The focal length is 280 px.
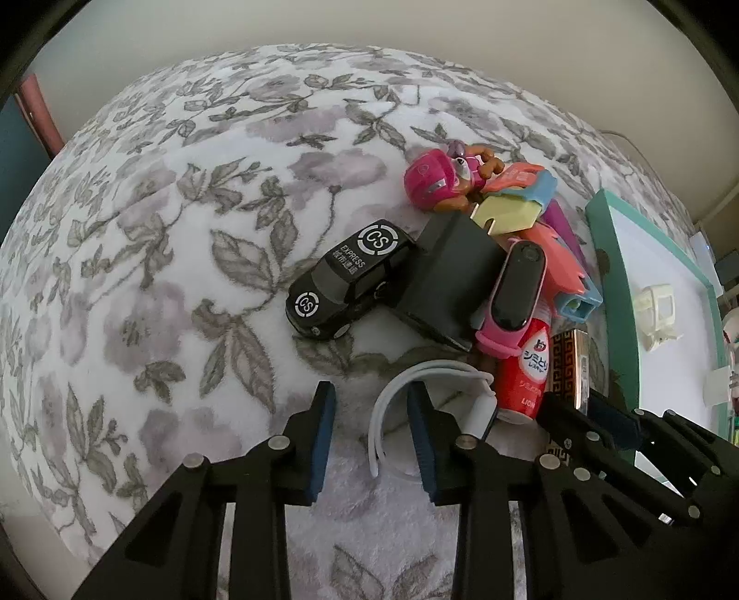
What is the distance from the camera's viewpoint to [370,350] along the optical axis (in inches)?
5.39

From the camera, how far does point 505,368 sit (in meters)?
0.124

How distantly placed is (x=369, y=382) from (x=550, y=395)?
0.301ft

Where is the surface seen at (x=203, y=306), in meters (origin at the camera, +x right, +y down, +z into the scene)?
(-0.090, -0.006, 0.137)

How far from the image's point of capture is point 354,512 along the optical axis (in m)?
0.110

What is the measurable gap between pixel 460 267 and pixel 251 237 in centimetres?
11.8

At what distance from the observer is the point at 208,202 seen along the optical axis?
0.161 metres

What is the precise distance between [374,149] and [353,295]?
13.3 centimetres

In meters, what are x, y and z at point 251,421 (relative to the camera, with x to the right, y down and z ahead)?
(-0.055, 0.049, 0.121)

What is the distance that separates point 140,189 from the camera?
0.162 metres

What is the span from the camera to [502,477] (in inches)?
2.37

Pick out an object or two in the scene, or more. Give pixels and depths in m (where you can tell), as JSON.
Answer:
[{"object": "pink watch", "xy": [510, 300], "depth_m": 0.102}, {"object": "black toy car", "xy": [349, 282], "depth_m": 0.121}, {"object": "black adapter", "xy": [443, 282], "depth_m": 0.108}, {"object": "white cable", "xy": [393, 389]}]

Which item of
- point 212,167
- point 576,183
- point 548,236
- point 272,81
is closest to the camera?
point 548,236

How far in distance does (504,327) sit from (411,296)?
3.8 cm

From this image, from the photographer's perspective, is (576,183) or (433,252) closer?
(433,252)

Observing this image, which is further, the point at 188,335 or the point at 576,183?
the point at 576,183

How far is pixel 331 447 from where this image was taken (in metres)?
0.120

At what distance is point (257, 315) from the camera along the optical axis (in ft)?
0.453
